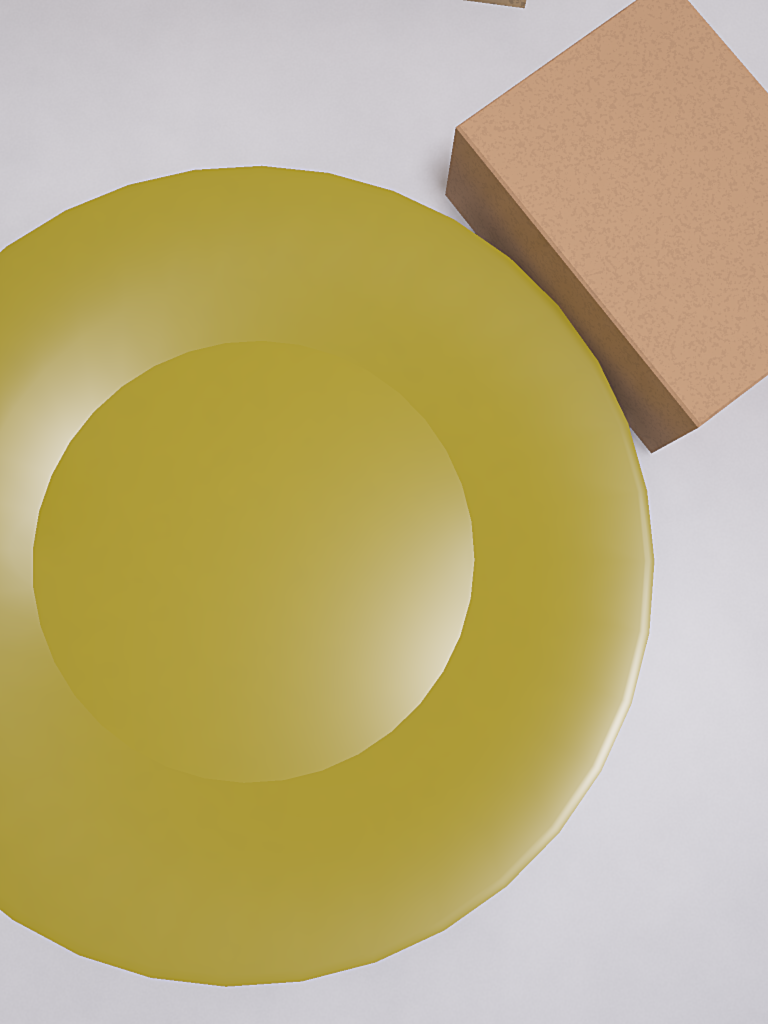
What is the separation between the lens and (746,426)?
250 millimetres

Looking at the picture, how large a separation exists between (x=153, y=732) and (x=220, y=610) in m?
0.041

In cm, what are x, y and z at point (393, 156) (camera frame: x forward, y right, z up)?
(26.1, 0.3, 11.9)

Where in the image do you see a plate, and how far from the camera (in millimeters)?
(296,575), 241 millimeters

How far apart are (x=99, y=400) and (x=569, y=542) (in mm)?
153

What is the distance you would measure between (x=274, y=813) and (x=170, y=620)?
66 mm

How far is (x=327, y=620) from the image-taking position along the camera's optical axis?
0.239 m

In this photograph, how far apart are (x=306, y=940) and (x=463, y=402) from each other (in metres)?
0.163

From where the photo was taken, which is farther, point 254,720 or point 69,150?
point 69,150

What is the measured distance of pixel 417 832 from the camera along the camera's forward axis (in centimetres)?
22.4

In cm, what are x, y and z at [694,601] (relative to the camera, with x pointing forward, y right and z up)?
(24.4, 9.8, -2.8)

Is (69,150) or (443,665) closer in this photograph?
(443,665)

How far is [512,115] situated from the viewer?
0.725 ft

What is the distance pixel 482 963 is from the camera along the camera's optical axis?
0.760ft

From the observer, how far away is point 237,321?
9.75 inches

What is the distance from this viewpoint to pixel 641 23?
22.4cm

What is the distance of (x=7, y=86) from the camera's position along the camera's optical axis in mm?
263
